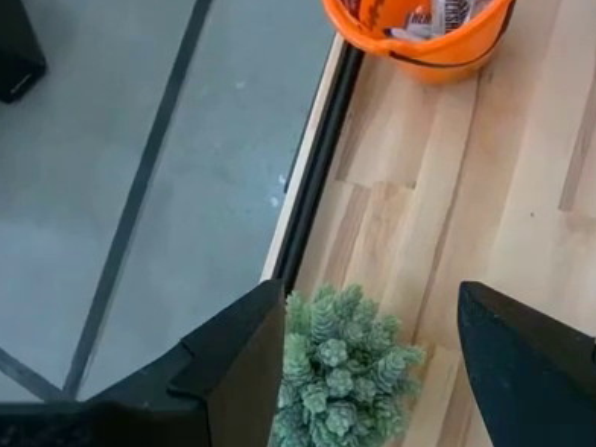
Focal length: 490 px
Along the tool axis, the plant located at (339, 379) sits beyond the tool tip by 19.7 cm.
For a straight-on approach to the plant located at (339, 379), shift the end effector 0.3 cm left and 17.6 cm down.
